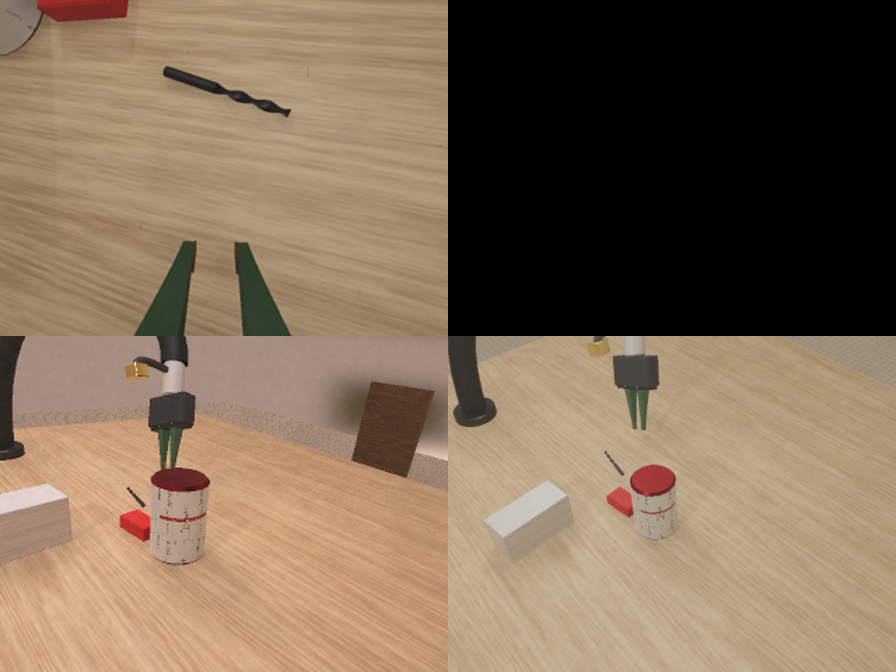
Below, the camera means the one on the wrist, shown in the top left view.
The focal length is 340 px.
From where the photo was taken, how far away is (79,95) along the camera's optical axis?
0.232 meters

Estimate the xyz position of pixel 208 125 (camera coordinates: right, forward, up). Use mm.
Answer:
(-9, 204, 26)

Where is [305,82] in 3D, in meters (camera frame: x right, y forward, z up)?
(0.045, 0.190, 0.048)

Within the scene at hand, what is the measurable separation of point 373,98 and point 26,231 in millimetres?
237

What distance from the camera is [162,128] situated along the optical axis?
0.212m

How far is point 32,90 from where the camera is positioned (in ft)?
0.800

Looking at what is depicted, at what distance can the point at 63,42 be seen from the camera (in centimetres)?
23.9

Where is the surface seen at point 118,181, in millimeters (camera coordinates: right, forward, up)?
(-67, 219, -9)

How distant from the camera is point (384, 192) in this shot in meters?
0.175

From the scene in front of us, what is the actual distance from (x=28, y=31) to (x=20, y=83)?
37 mm

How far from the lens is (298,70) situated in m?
0.192

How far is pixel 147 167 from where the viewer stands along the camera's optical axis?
214mm

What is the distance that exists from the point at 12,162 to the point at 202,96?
149 millimetres

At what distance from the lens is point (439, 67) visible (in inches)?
6.79

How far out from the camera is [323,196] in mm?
183
